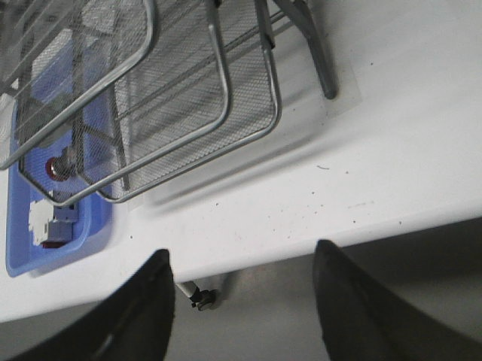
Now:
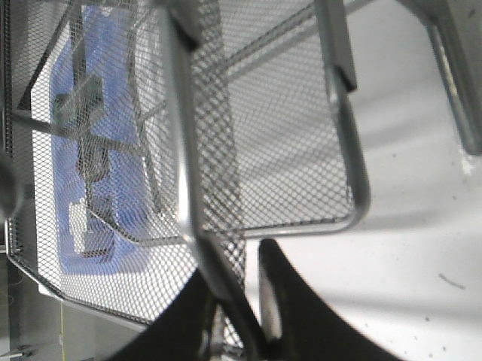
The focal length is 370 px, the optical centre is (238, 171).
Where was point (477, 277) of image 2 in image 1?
[334, 160]
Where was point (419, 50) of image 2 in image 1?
[304, 55]
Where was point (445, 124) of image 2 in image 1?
[317, 89]
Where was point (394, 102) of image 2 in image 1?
[293, 82]
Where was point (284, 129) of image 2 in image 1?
[232, 107]
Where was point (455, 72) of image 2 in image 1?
[319, 60]
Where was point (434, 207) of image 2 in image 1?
[313, 131]
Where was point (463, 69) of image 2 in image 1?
[322, 59]
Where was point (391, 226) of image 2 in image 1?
[293, 147]
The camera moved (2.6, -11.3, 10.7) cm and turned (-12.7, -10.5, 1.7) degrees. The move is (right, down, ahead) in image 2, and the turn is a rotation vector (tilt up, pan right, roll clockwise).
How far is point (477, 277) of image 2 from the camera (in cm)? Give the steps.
Match in image 1: (334, 160)
Lens distortion: small
Without the rotation = (334, 160) rotated by (12.7, 10.5, -1.7) degrees = (414, 68)
Parallax in y = 68 - 277 = -209 px
Pixels from centre = 68 - 171 = -103 px
Depth = (focal length * move down - pixels from centre * move ahead) / parallax = (370 * (-11.3) - (-103) * 10.7) / (-209) = (-4181 - (-1102.1)) / (-209) = -3078.9 / (-209) = 14.7 cm
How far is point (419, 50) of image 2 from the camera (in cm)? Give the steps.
Match in image 1: (304, 55)
Lens distortion: small
Without the rotation = (304, 55) rotated by (12.7, 10.5, -1.7) degrees = (383, -57)
Parallax in y = -57 - 50 = -107 px
Pixels from centre = -57 - 171 = -228 px
Depth = (focal length * move down - pixels from centre * move ahead) / parallax = (370 * (-11.3) - (-228) * 10.7) / (-107) = (-4181 - (-2439.6)) / (-107) = -1741.4 / (-107) = 16.3 cm
